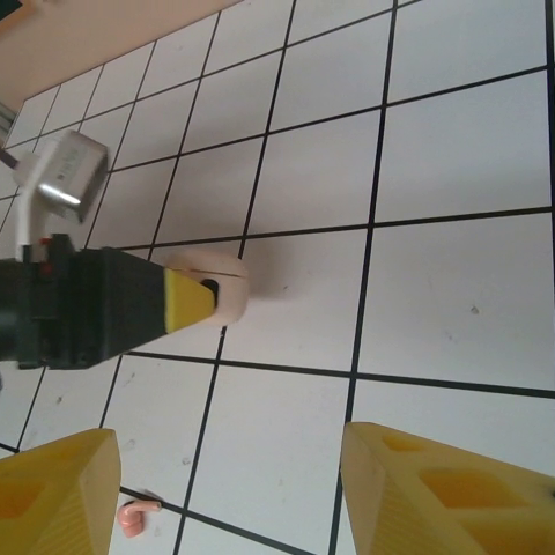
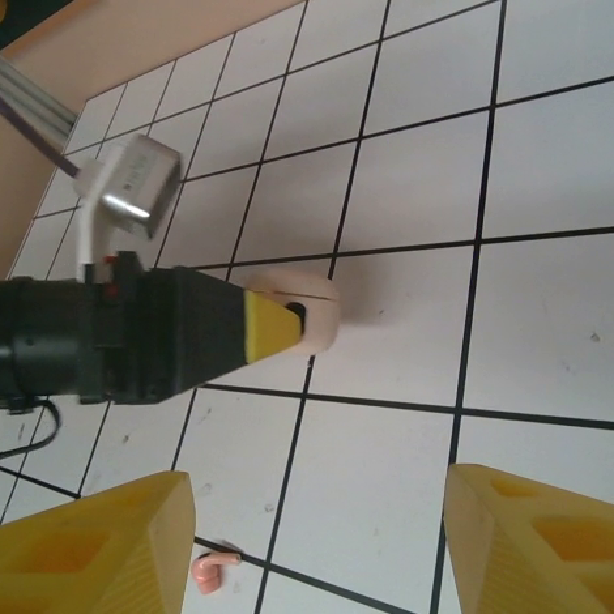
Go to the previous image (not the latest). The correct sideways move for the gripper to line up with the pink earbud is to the left.
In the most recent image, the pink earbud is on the left.
